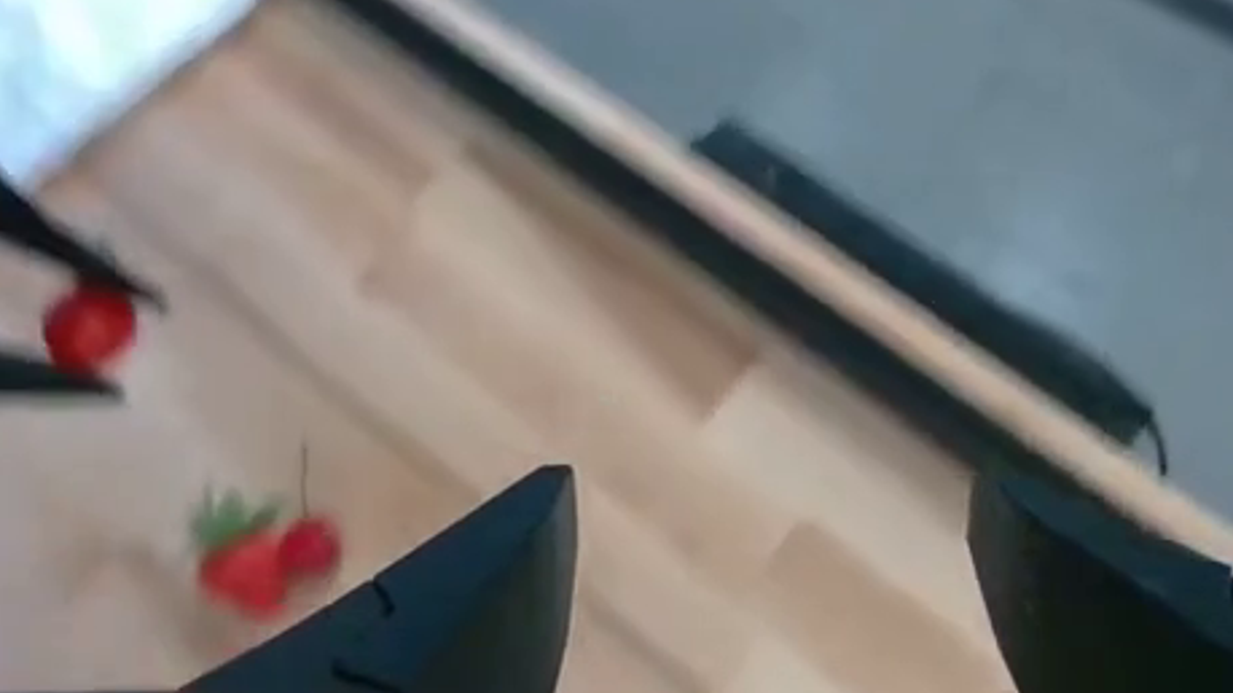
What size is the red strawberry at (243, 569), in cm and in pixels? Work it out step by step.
Real size ≈ 3.1 cm
Edges: (230, 543), (266, 615)
Apparent size = √((266 - 230)² + (615 - 543)²) = 80 px
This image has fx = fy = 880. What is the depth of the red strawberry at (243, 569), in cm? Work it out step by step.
Distance = focal length · real size / apparent size = 880 · 3.1 / 80 = 34.1 cm
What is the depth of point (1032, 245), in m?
1.292
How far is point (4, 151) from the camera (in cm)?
40.8
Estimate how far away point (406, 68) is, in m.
0.423
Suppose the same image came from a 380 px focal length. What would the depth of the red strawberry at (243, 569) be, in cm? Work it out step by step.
Distance = focal length · real size / apparent size = 380 · 3.1 / 80 = 14.7 cm
